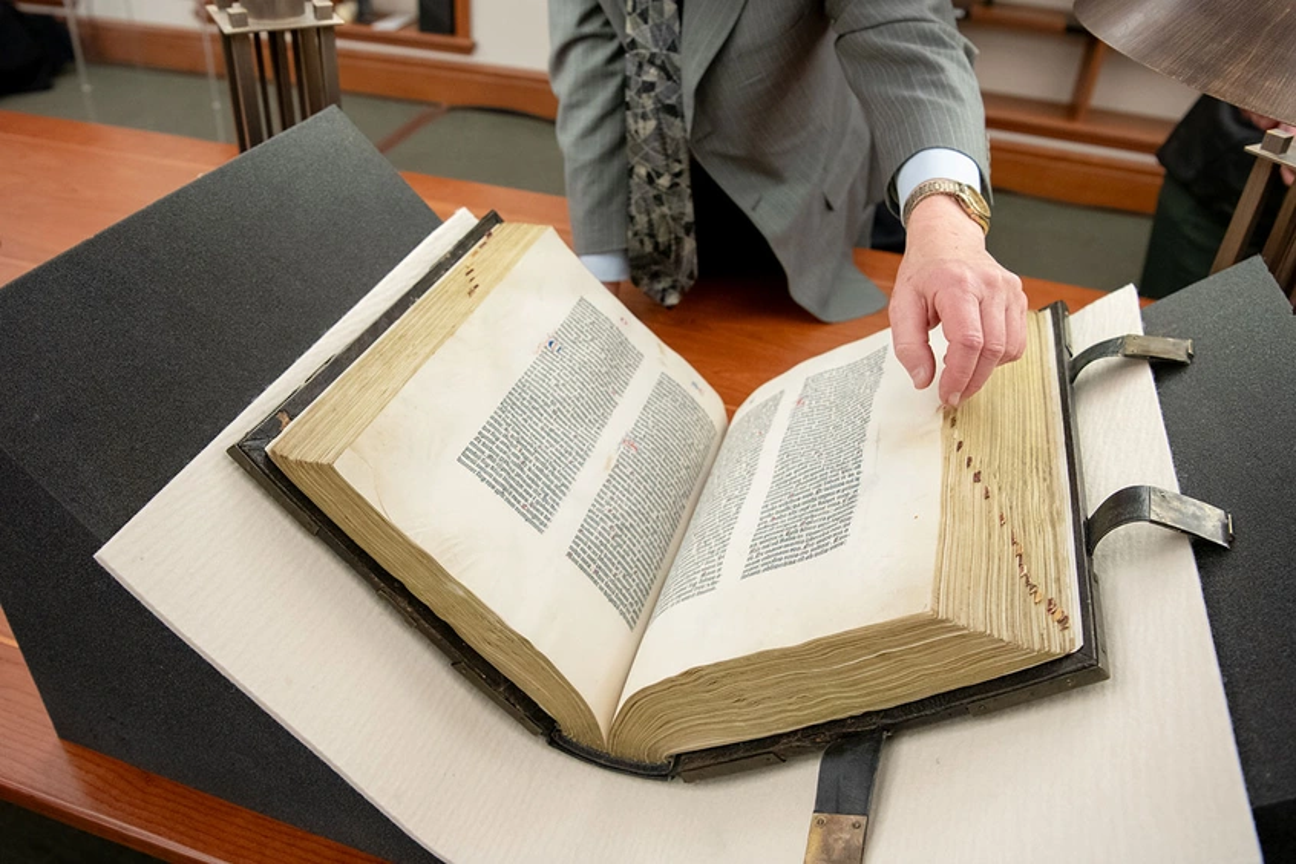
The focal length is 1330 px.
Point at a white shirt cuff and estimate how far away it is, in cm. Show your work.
Location: (935, 170)
Opposite edges: (896, 178), (975, 164)
Size in pixels = √((975 - 896)² + (178 - 164)²) = 80 px
Physical size ≈ 7.0 cm
Depth = focal length × physical size / size in pixels = 1330 × 7.0 / 80 = 116.4 cm
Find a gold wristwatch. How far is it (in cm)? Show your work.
Location: (953, 192)
Opposite edges: (910, 192), (988, 207)
Size in pixels = √((988 - 910)² + (207 - 192)²) = 79 px
Physical size ≈ 6.7 cm
Depth = focal length × physical size / size in pixels = 1330 × 6.7 / 79 = 112.8 cm
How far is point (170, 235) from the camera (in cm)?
93.1
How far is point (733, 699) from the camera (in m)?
0.856
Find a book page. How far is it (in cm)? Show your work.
Location: (547, 461)
Opposite edges: (524, 255), (602, 723)
Size in pixels = √((602 - 524)² + (723 - 255)²) = 474 px
Physical size ≈ 34.3 cm
Depth = focal length × physical size / size in pixels = 1330 × 34.3 / 474 = 96.2 cm
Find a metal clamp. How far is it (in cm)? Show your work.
Location: (1158, 515)
Opposite edges: (1094, 512), (1232, 520)
Size in pixels = √((1232 - 1094)² + (520 - 512)²) = 138 px
Physical size ≈ 8.5 cm
Depth = focal length × physical size / size in pixels = 1330 × 8.5 / 138 = 81.9 cm
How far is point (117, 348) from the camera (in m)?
0.865
